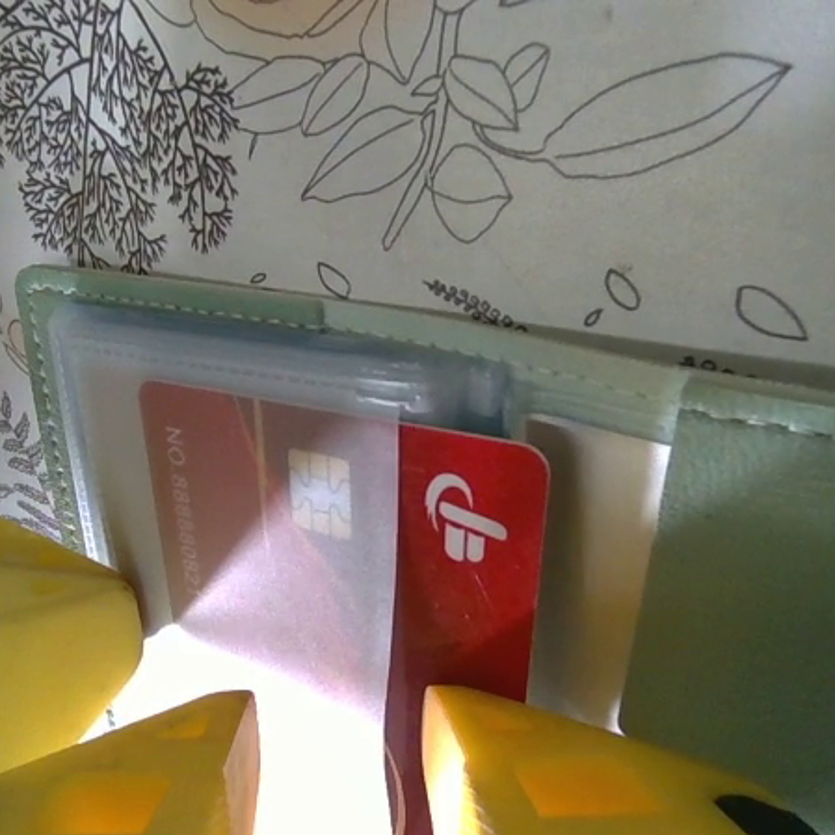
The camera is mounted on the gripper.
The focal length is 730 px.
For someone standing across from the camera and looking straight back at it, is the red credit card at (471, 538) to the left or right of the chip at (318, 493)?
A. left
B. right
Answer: A
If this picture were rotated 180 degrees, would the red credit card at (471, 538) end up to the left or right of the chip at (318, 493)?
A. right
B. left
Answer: B
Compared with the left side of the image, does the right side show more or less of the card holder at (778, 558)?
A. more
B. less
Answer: A
